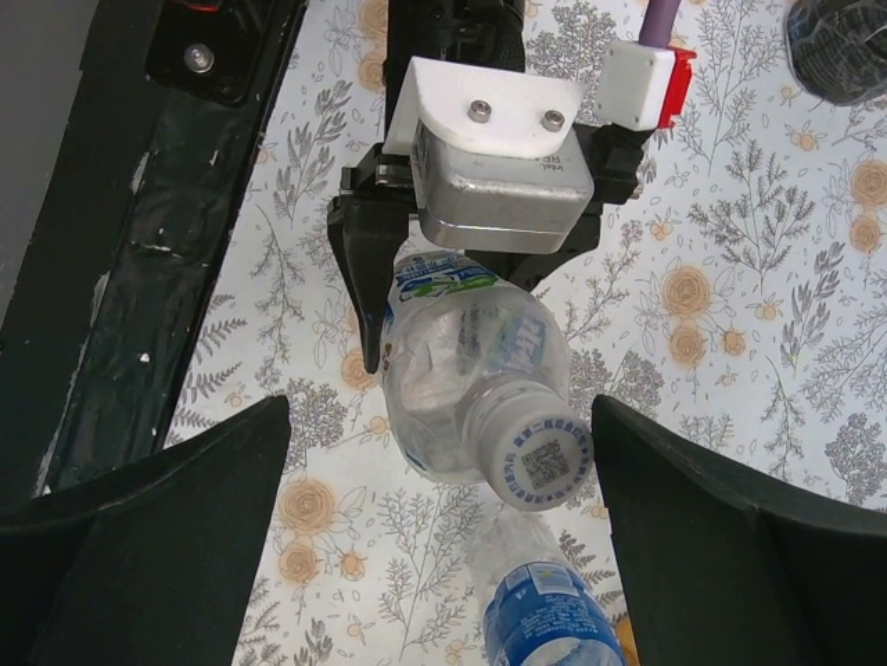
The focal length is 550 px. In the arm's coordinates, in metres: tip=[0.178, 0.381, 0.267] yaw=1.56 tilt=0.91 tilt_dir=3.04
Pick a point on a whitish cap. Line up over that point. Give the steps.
Whitish cap: pixel (538, 455)
Spot straight below the gripper: (432, 402)
Error right in the picture ≈ 0.024 m
Error up in the picture ≈ -0.011 m
Picture right, in the arm's axes = (cos(yaw), sin(yaw)) = (cos(1.56), sin(1.56)) = (0.011, 1.000)
Picture up, in the arm's axes = (-sin(yaw), cos(yaw)) = (-1.000, 0.011)
Move = error right · picture right + error up · picture up = 0.024 · (0.011, 1.000) + (-0.011) · (-1.000, 0.011) = (0.011, 0.024) m
New position = tip + move = (0.178, 0.381) + (0.011, 0.024) = (0.189, 0.405) m
Length of the move = √(0.011² + 0.024²) = 0.026 m
Lined up to begin with (within 0.02 m)? 0.026 ≥ 0.02, so no
